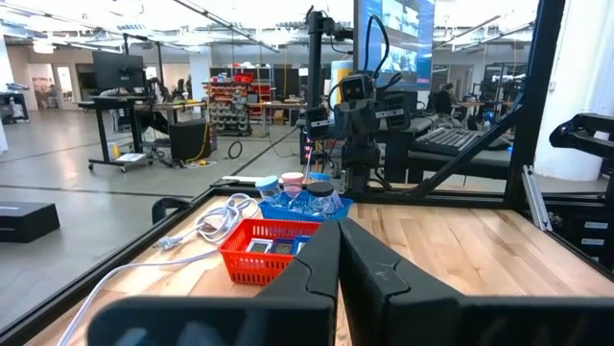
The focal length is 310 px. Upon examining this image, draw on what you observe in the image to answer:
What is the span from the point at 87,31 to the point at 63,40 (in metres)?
0.383

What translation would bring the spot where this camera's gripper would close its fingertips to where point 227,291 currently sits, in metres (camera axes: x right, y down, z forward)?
(-0.121, 0.137, 0.308)

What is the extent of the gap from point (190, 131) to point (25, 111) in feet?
10.572

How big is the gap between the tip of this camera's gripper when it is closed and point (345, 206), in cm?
48.4

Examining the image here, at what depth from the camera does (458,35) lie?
14.413ft

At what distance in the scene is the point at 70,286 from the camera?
0.397m

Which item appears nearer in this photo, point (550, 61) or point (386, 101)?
point (386, 101)

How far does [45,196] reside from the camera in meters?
3.027

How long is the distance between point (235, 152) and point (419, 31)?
3706mm

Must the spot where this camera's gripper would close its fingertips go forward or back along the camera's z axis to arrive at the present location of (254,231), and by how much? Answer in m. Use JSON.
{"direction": "forward", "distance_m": 0.404}

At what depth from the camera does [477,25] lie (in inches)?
169.36

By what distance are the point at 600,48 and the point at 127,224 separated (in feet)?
15.762

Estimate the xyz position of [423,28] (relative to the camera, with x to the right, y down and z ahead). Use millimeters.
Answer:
(492, -637, 1335)

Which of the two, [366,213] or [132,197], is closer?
[366,213]

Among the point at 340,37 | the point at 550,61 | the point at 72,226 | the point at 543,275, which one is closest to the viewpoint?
the point at 543,275

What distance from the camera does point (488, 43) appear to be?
14.494 ft

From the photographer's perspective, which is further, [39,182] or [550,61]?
[39,182]

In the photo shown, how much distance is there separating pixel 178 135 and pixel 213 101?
3.790ft

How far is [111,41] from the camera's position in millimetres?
4782

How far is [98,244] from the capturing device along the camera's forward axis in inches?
85.59

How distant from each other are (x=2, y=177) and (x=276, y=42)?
387.4 centimetres

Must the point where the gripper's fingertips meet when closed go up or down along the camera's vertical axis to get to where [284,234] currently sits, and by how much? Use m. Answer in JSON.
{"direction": "down", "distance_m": 0.077}

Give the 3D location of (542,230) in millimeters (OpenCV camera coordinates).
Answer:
(461, 107, 609)

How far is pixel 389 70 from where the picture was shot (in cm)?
116.7

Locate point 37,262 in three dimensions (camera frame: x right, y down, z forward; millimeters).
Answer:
(-1731, 552, 1958)

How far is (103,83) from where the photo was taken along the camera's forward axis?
10.943 ft

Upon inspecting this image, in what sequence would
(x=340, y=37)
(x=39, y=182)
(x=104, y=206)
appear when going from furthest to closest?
(x=39, y=182)
(x=104, y=206)
(x=340, y=37)
